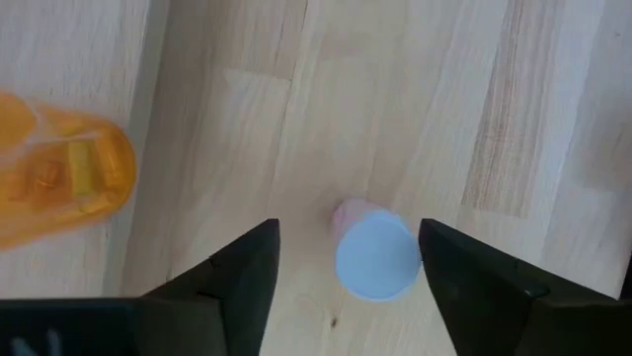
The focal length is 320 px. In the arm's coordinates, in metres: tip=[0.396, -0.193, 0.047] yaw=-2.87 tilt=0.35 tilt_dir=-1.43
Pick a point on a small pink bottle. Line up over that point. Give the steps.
Small pink bottle: pixel (375, 254)
Where the gripper would land: (348, 237)
Offset right in the image ≈ 0.007 m
Offset up in the image ≈ -0.004 m
Image right, in the arm's axes = (cos(yaw), sin(yaw)) = (cos(-2.87), sin(-2.87)) = (-0.963, -0.268)
Image up, in the arm's axes = (-sin(yaw), cos(yaw)) = (0.268, -0.963)
Move = offset right × image right + offset up × image up = 0.007 × (-0.963, -0.268) + (-0.004) × (0.268, -0.963) = (-0.008, 0.002) m
Goal = tip + move = (0.396, -0.193) + (-0.008, 0.002) = (0.388, -0.191) m
Length of the move = √((-0.008)² + 0.002²) = 0.008 m
Lined up already (within 0.02 m)? 0.008 < 0.02, so yes
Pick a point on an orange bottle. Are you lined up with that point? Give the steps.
Orange bottle: pixel (59, 183)
Where the gripper would land: (348, 237)
Offset right in the image ≈ -0.086 m
Offset up in the image ≈ 0.019 m
Image right, in the arm's axes = (cos(yaw), sin(yaw)) = (cos(-2.87), sin(-2.87)) = (-0.963, -0.268)
Image up, in the arm's axes = (-sin(yaw), cos(yaw)) = (0.268, -0.963)
Move = offset right × image right + offset up × image up = -0.086 × (-0.963, -0.268) + 0.019 × (0.268, -0.963) = (0.088, 0.005) m
Goal = tip + move = (0.396, -0.193) + (0.088, 0.005) = (0.484, -0.188) m
Length of the move = √(0.088² + 0.005²) = 0.088 m
Lined up (within 0.02 m)? 0.088 ≥ 0.02, so no
